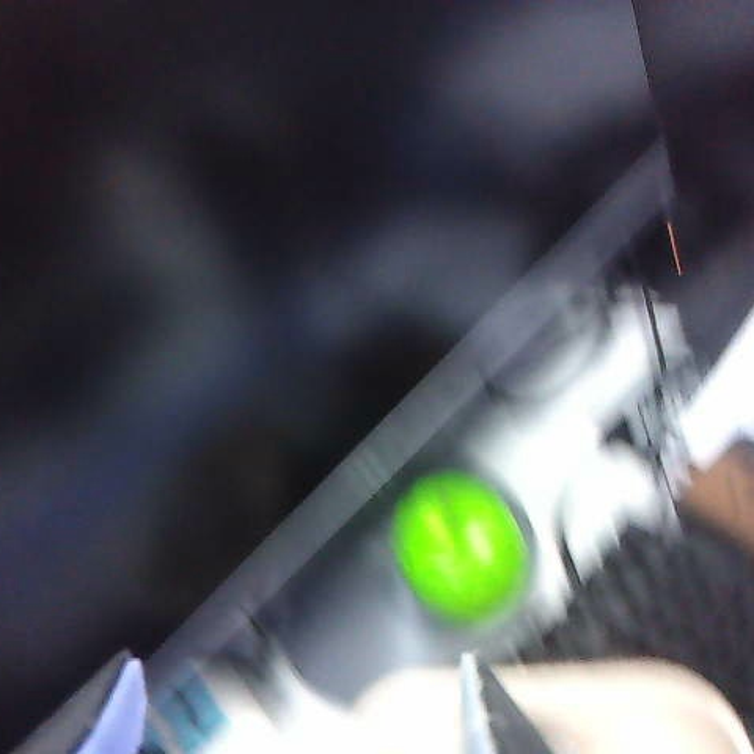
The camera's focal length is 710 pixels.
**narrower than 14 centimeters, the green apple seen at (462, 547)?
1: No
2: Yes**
2: Yes

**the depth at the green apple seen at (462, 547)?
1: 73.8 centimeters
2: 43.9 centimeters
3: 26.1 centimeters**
2: 43.9 centimeters

